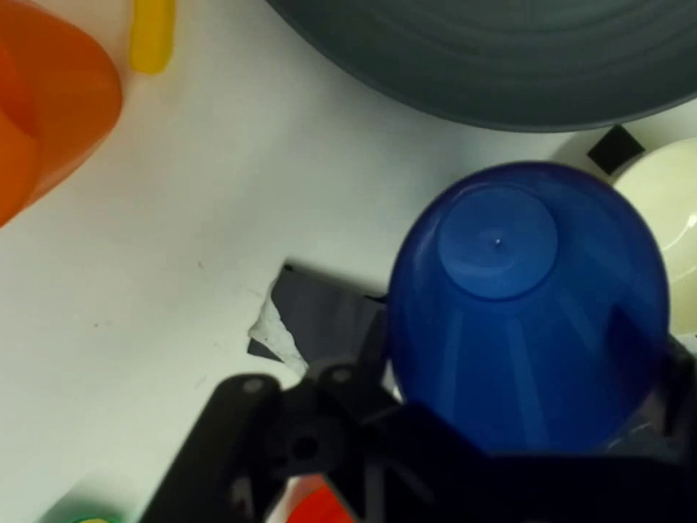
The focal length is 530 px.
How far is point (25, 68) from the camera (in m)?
0.14
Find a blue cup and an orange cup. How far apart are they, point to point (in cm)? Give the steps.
Blue cup: at (529, 320), depth: about 15.6 cm
Orange cup: at (25, 75), depth: about 13.6 cm
Gap in the image plane: about 14.8 cm
Depth gap = 15.6 - 13.6 = 2.0 cm
Distance = sqrt(gap in the image plane^2 + depth gap^2) = sqrt(14.8^2 + 2.0^2) = 14.9 cm
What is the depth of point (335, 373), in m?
0.12
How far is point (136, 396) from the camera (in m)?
0.27
